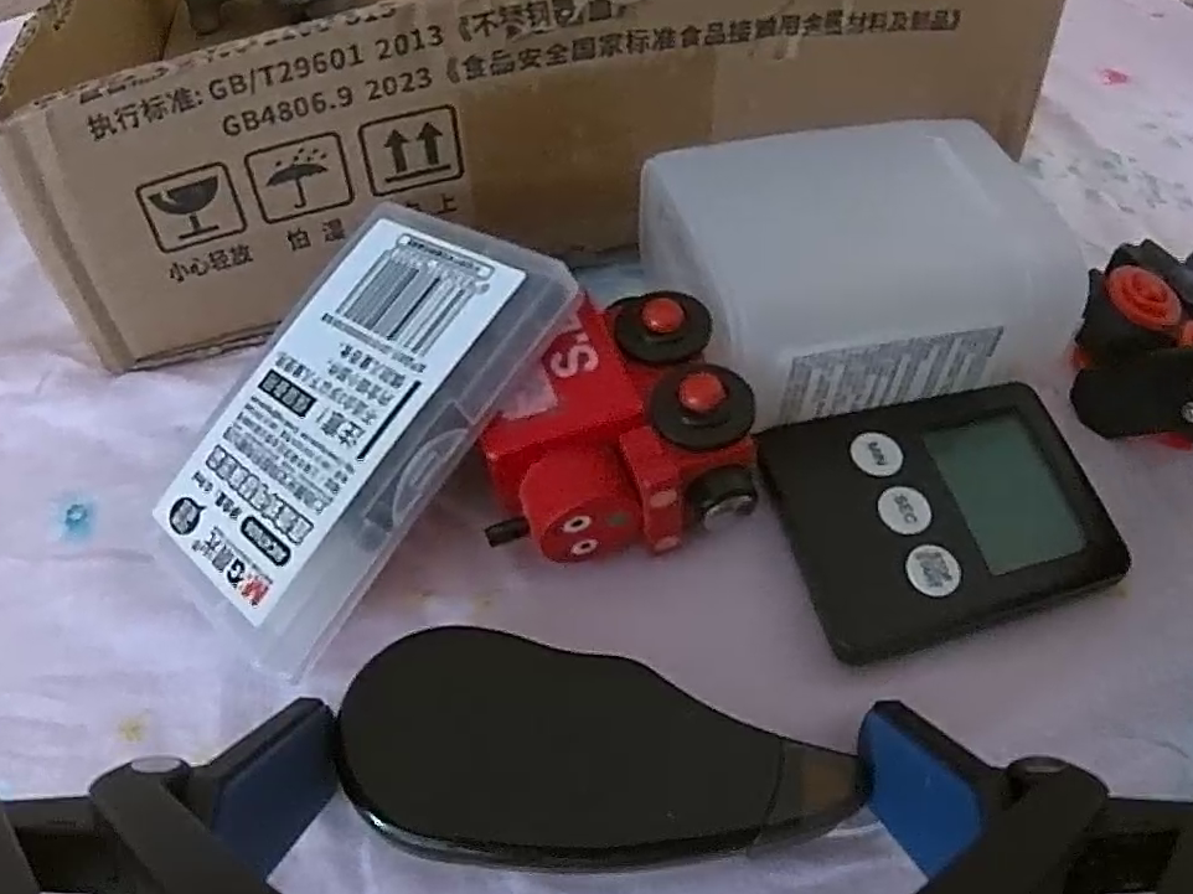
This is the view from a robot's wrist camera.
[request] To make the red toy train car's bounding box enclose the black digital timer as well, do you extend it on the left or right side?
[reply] right
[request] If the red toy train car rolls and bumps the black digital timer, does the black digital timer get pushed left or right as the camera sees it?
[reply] right
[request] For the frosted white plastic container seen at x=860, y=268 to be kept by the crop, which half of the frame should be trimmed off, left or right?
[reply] left
